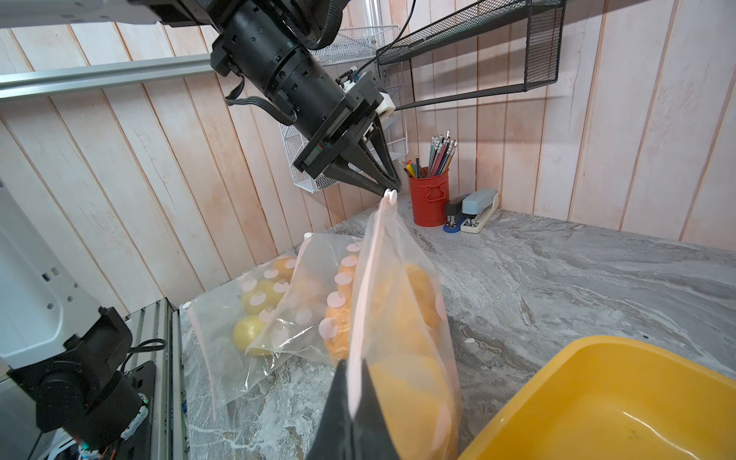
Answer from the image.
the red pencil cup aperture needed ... 8.6 cm
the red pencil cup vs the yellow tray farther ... the red pencil cup
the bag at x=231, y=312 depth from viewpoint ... 42.0 cm
